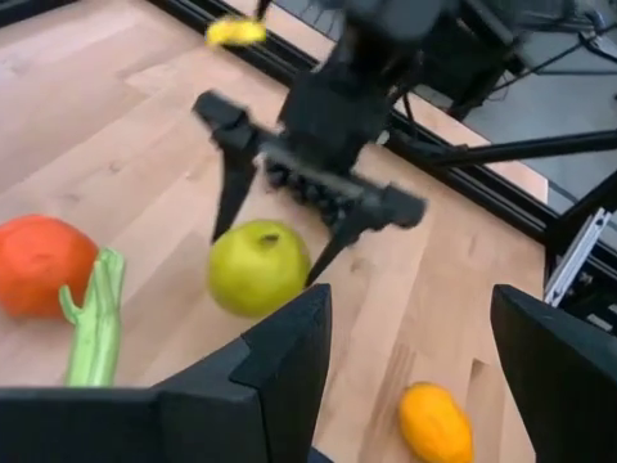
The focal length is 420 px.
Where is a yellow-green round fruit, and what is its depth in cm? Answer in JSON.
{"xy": [259, 255], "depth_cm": 28.5}
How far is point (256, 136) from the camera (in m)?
0.301
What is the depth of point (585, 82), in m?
3.888
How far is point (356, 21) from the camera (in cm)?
24.4
